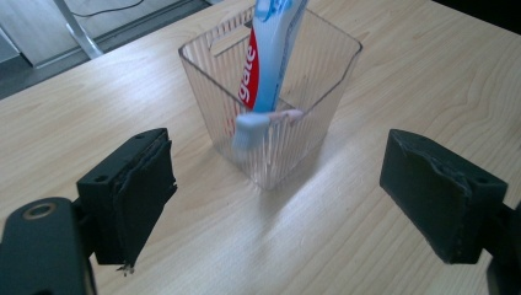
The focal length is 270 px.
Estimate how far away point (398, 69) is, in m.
0.343
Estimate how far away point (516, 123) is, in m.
0.292
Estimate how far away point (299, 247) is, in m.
0.221
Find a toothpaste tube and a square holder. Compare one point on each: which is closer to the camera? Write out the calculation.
Toothpaste tube: pixel (277, 17), depth ≈ 19.8 cm
Square holder: pixel (326, 49), depth ≈ 22.7 cm
Comparison: 19.8 < 22.7
Closer: toothpaste tube
